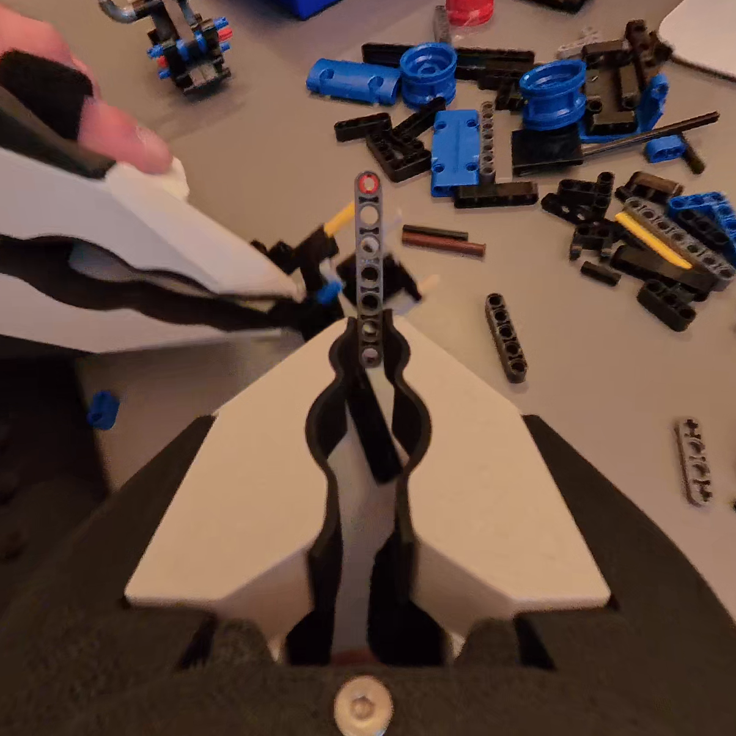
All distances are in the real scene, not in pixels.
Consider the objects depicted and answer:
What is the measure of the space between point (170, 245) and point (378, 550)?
12.1cm

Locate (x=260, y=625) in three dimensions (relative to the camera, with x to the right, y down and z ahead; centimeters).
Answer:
(-1.5, 3.6, 6.8)

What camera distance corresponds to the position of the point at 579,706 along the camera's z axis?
0.050 m

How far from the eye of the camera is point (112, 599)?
63 mm

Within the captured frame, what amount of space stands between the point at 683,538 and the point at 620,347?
0.237ft

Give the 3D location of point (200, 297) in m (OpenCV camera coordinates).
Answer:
(-0.057, -0.024, 0.169)

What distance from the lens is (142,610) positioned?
0.204ft

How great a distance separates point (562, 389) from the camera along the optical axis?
0.624 ft

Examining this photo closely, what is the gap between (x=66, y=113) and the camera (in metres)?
0.147

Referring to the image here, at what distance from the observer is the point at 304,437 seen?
0.089m

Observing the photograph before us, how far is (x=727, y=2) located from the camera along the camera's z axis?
0.279m

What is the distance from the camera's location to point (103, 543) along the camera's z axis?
2.76 inches

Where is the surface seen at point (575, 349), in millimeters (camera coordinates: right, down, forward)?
(83, -7, 197)

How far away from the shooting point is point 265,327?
0.171 metres

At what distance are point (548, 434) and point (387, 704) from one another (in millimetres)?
55
